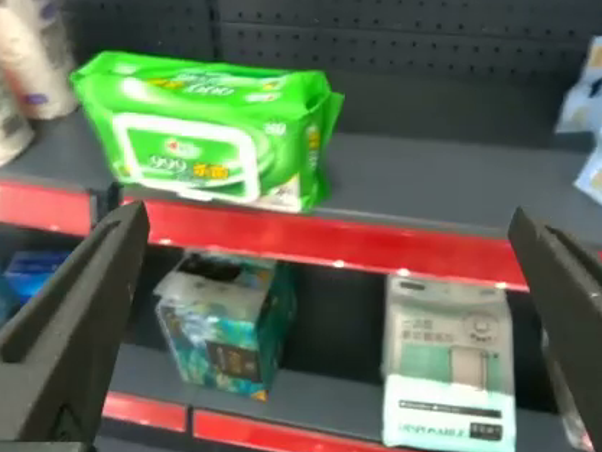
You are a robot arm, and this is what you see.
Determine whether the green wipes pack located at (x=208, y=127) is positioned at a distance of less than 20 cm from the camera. No.
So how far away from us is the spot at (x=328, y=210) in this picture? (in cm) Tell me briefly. The camera is 41.2 cm from the spot at (x=328, y=210).
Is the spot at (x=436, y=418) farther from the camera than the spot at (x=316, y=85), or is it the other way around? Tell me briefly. Looks like the spot at (x=436, y=418).
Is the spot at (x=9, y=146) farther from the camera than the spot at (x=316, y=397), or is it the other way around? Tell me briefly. The spot at (x=316, y=397), by depth.
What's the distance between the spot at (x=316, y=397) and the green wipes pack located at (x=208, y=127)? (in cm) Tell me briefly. approx 52.4 cm
